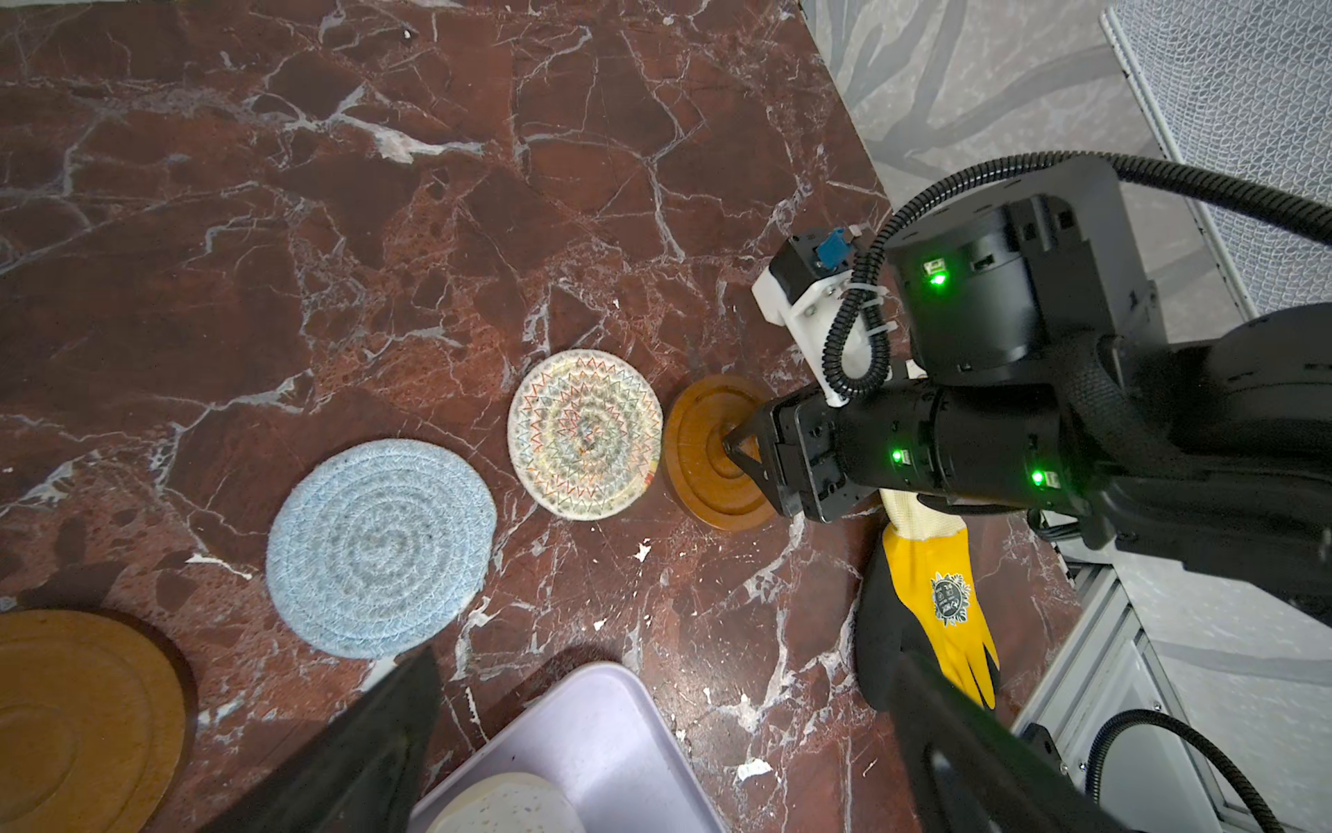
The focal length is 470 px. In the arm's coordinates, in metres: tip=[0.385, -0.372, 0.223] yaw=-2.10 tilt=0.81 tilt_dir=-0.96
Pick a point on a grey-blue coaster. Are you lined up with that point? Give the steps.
Grey-blue coaster: pixel (381, 533)
Spot straight below the gripper: (518, 594)
Offset right in the image ≈ -0.075 m
Offset up in the image ≈ 0.034 m
Image right, in the arm's axes = (cos(yaw), sin(yaw)) = (cos(-2.10), sin(-2.10)) = (-0.505, -0.863)
Image up, in the arm's axes = (-sin(yaw), cos(yaw)) = (0.863, -0.505)
Move = offset right × image right + offset up × image up = -0.075 × (-0.505, -0.863) + 0.034 × (0.863, -0.505) = (0.067, 0.048) m
New position = tip + move = (0.385, -0.372) + (0.067, 0.048) = (0.452, -0.324) m
Distance to move = √(0.067² + 0.048²) = 0.082 m
Lined up (within 0.02 m)? 0.082 ≥ 0.02, so no
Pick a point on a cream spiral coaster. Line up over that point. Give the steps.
Cream spiral coaster: pixel (585, 411)
Spot straight below the gripper: (518, 594)
Offset right in the image ≈ 0.034 m
Offset up in the image ≈ 0.107 m
Image right, in the arm's axes = (cos(yaw), sin(yaw)) = (cos(-2.10), sin(-2.10)) = (-0.505, -0.863)
Image up, in the arm's axes = (-sin(yaw), cos(yaw)) = (0.863, -0.505)
Move = offset right × image right + offset up × image up = 0.034 × (-0.505, -0.863) + 0.107 × (0.863, -0.505) = (0.075, -0.083) m
New position = tip + move = (0.385, -0.372) + (0.075, -0.083) = (0.460, -0.455) m
Distance to move = √(0.075² + (-0.083)²) = 0.112 m
Lined up before the move (within 0.02 m)? 0.112 ≥ 0.02, so no
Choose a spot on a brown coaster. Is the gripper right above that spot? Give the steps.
Brown coaster: pixel (719, 400)
Spot straight below the gripper: (518, 594)
Offset right in the image ≈ 0.134 m
Offset up in the image ≈ 0.124 m
Image right, in the arm's axes = (cos(yaw), sin(yaw)) = (cos(-2.10), sin(-2.10)) = (-0.505, -0.863)
Image up, in the arm's axes = (-sin(yaw), cos(yaw)) = (0.863, -0.505)
Move = offset right × image right + offset up × image up = 0.134 × (-0.505, -0.863) + 0.124 × (0.863, -0.505) = (0.039, -0.178) m
New position = tip + move = (0.385, -0.372) + (0.039, -0.178) = (0.424, -0.550) m
Distance to move = √(0.039² + (-0.178)²) = 0.182 m
Lined up (within 0.02 m)? 0.182 ≥ 0.02, so no
